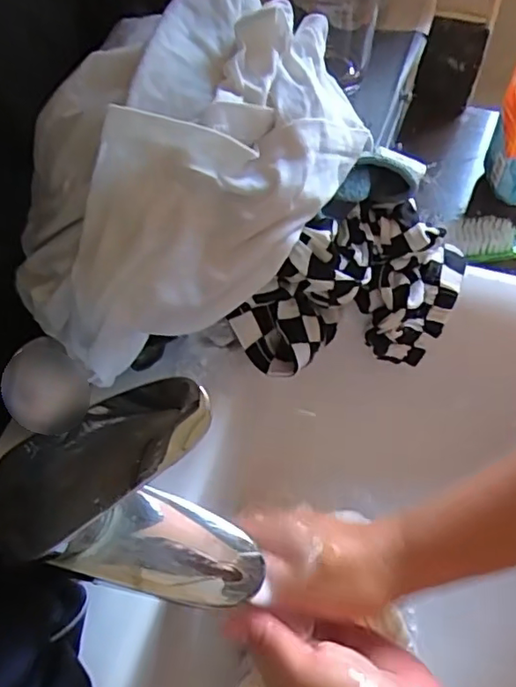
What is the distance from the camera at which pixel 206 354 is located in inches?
15.63

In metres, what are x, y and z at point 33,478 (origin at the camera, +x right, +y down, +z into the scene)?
(-0.114, 0.068, 0.300)

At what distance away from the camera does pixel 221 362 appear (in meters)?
0.398

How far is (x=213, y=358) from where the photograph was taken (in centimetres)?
39.7

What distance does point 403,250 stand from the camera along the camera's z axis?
0.414 m

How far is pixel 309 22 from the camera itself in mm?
363

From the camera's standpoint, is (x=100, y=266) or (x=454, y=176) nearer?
(x=100, y=266)

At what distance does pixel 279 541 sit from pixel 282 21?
11.65 inches

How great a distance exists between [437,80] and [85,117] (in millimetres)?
522

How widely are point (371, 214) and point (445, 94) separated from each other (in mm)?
399

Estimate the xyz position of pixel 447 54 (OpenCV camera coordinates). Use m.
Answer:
(0.208, -0.318, 0.634)

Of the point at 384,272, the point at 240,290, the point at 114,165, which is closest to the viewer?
the point at 114,165

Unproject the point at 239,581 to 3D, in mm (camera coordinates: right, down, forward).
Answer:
(-9, 119, 296)

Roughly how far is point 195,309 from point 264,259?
4.9cm

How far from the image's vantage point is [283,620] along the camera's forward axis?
0.318m

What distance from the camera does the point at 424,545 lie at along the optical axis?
12.49 inches

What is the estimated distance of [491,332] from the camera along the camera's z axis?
453mm

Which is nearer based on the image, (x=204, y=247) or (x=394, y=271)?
(x=204, y=247)

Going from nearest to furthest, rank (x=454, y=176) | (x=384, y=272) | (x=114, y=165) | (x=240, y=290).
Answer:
(x=114, y=165) → (x=240, y=290) → (x=384, y=272) → (x=454, y=176)

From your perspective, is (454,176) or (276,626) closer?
(276,626)

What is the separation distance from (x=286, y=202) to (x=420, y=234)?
122 mm

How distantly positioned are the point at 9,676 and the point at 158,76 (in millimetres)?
298

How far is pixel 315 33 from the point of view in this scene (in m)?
0.359
